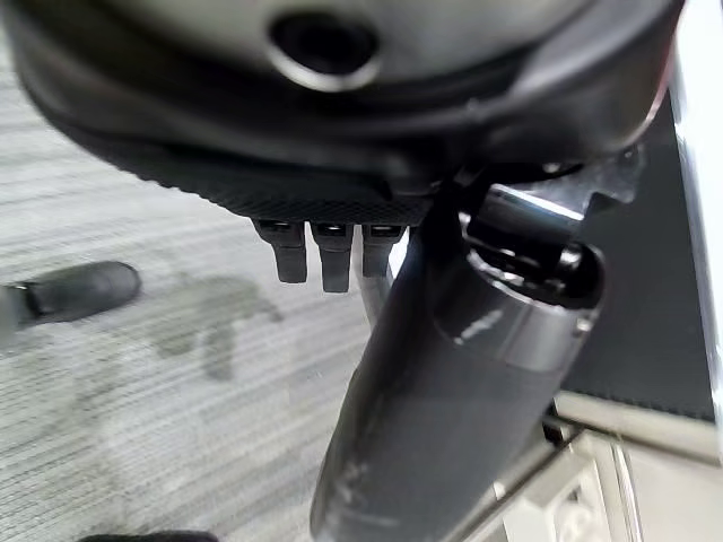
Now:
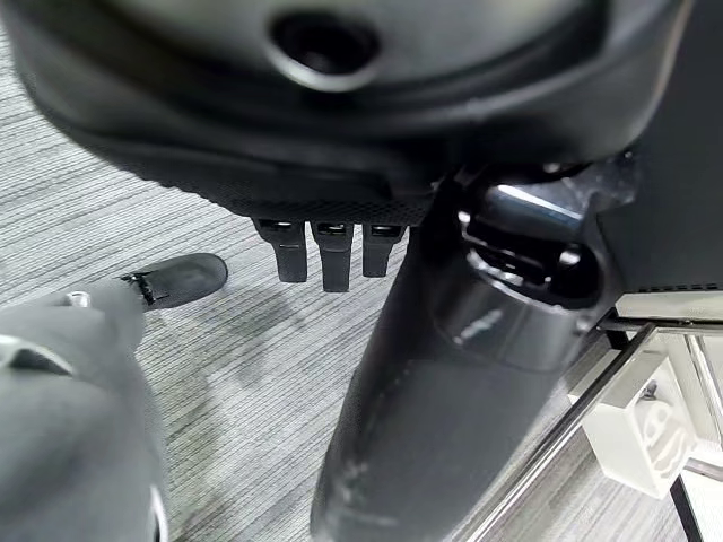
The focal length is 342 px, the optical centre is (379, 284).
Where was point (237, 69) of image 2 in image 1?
on the gripper
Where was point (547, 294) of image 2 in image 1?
on the gripper
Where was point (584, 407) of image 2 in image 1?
[500, 510]
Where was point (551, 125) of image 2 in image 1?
on the gripper
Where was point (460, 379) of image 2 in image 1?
on the gripper
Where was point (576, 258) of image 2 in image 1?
on the gripper
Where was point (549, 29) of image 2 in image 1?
on the gripper
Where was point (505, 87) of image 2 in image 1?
on the gripper
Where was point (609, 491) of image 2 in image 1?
out of view
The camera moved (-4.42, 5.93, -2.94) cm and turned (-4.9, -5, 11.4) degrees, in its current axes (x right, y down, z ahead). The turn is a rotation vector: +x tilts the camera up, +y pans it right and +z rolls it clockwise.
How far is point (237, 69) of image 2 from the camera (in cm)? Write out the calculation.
Match in image 1: it moves with the camera, so can't triangulate
Depth: about 4.6 cm
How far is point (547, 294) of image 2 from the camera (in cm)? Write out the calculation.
Match in image 1: it moves with the camera, so can't triangulate
Depth: about 5.6 cm
